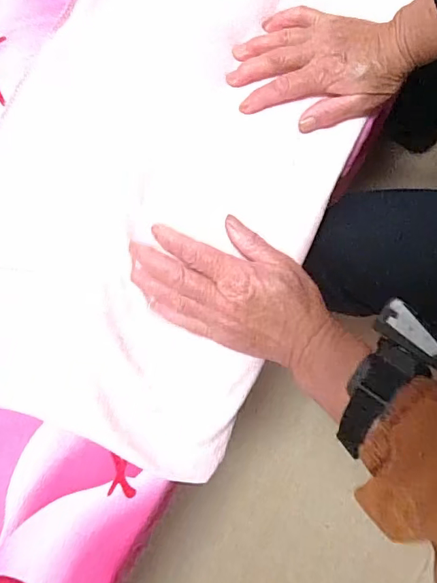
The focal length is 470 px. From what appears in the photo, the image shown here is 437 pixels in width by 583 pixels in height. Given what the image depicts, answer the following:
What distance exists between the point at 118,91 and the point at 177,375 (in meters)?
0.274

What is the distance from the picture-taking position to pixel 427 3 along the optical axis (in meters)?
0.355

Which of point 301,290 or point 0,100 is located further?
point 0,100

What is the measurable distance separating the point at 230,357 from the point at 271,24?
0.324 m

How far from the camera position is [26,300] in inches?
16.88

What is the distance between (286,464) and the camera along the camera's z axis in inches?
37.04

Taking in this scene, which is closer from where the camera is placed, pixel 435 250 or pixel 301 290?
pixel 301 290

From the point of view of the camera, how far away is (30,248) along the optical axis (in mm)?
432

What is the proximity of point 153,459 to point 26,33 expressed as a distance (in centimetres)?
41.1

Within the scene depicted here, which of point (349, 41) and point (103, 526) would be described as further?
point (103, 526)

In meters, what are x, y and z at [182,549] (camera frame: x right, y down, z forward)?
(-0.056, 0.442, 0.963)

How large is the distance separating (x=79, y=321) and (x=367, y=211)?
30.0 cm

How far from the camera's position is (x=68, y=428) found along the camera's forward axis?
0.430 meters

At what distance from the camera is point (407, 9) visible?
1.235 ft

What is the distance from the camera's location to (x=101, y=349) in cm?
43.6

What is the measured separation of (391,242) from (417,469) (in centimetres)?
25.3

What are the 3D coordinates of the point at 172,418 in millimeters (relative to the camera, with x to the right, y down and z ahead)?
(-36, 101, 437)

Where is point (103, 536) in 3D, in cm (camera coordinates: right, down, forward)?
(-9.5, 19.9, 46.3)

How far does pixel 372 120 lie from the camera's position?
435 mm

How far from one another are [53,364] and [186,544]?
65.8 cm

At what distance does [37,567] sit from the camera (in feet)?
1.498
